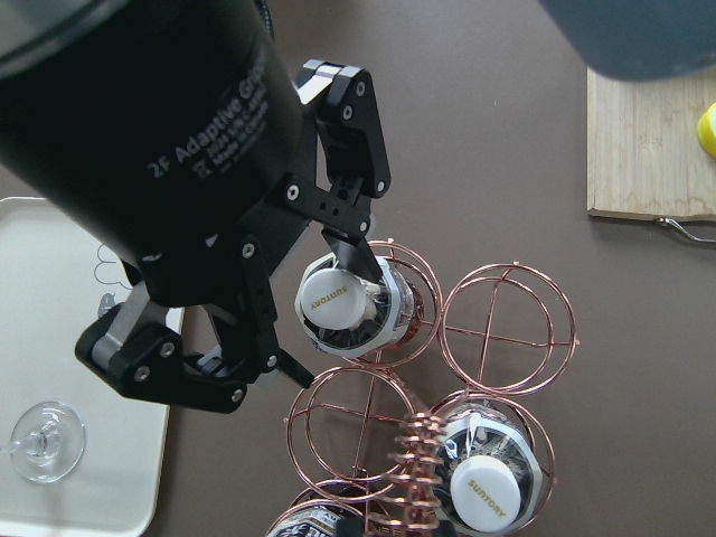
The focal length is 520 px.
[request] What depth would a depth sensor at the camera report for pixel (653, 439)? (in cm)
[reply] 43.6 cm
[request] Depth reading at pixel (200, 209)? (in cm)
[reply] 14.1 cm
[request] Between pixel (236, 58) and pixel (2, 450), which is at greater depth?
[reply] pixel (2, 450)
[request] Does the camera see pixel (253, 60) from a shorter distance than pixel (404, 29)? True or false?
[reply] true
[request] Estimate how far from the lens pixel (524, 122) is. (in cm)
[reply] 51.2 cm
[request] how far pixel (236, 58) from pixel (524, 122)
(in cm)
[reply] 44.3 cm
